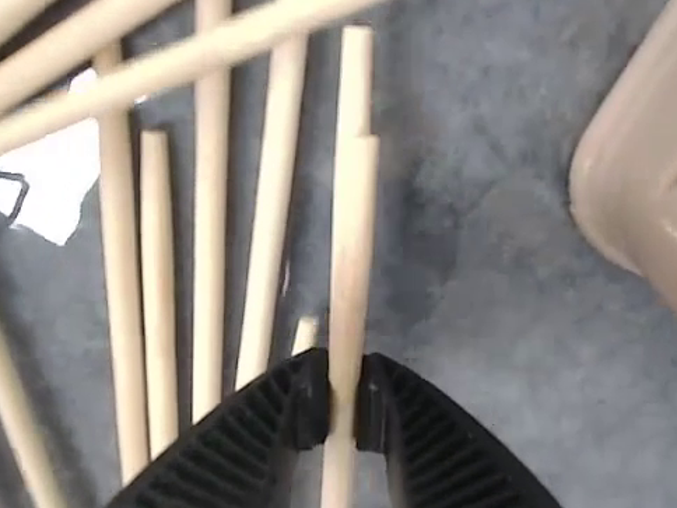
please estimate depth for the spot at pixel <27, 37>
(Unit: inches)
I'd say 4.5 inches.
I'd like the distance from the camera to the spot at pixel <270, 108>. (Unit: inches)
Close to 4.4 inches.
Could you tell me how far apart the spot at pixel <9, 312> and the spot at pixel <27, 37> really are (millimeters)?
It comes to 57 millimeters.
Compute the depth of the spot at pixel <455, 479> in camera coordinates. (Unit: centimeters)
The spot at pixel <455, 479> sits about 9.2 centimeters away.
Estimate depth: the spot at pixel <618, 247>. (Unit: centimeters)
It's roughly 11.7 centimeters from the lens.
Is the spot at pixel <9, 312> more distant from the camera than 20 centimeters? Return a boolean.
False
